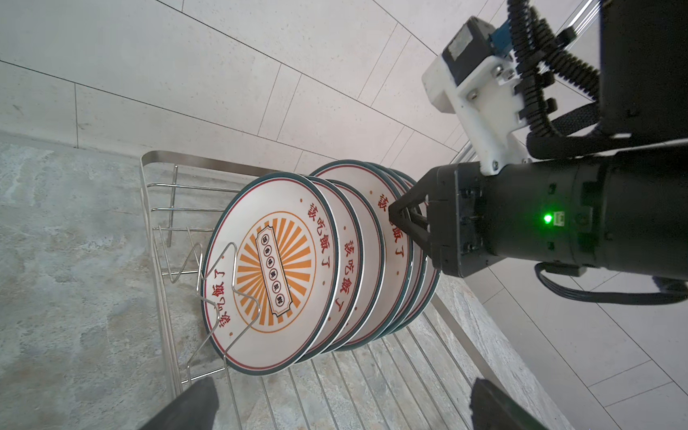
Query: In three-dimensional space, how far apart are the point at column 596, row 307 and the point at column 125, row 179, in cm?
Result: 87.5 centimeters
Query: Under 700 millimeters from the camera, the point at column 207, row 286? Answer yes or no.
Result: yes
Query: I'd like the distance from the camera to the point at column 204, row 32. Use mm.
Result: 380 millimeters
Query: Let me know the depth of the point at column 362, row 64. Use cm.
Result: 50.3 centimeters
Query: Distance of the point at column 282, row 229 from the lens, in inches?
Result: 10.8 inches
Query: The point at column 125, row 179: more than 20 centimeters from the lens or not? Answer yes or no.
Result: yes
